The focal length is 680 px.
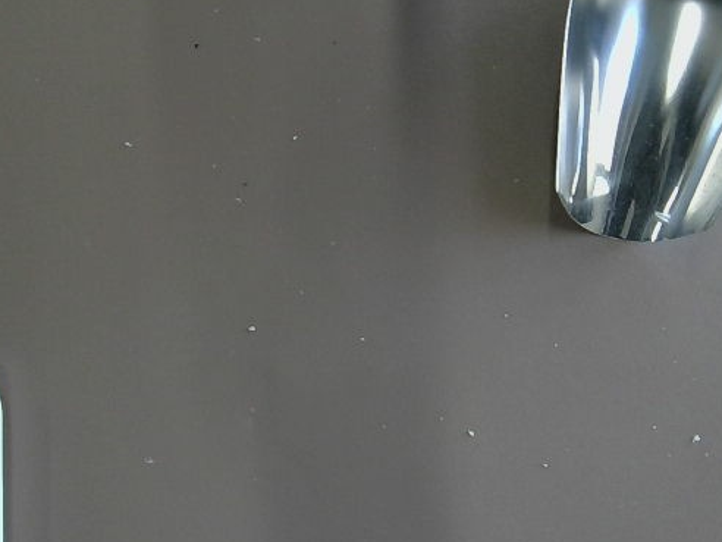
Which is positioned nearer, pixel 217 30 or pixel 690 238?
pixel 690 238

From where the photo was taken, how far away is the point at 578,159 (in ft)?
0.96

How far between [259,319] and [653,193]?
0.636 ft

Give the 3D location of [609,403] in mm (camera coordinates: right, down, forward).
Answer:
(116, 62, 312)

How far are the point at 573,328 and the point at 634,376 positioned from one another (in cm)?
3.6

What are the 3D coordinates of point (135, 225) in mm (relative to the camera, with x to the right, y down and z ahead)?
(-113, -23, 347)

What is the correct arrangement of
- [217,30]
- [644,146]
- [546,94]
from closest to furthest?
[644,146] → [546,94] → [217,30]

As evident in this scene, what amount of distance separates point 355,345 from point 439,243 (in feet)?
0.21

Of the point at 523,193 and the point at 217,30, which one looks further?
the point at 217,30

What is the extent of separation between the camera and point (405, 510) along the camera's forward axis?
0.33 m

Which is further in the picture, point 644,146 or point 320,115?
point 320,115

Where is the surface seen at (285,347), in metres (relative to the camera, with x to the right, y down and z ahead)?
(-0.037, 0.038, 0.336)

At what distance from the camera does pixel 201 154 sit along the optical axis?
341mm

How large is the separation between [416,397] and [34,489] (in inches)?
8.02

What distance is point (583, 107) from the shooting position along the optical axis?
290 mm

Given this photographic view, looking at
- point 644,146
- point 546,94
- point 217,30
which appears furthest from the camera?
point 217,30

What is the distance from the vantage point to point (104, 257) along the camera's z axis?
0.35 meters

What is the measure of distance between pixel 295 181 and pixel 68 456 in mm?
183

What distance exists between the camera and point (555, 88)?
314 millimetres

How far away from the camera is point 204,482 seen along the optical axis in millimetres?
343

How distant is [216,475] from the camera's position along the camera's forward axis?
0.34 meters

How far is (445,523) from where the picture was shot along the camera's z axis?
32.5 cm

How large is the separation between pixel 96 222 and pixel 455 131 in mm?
186
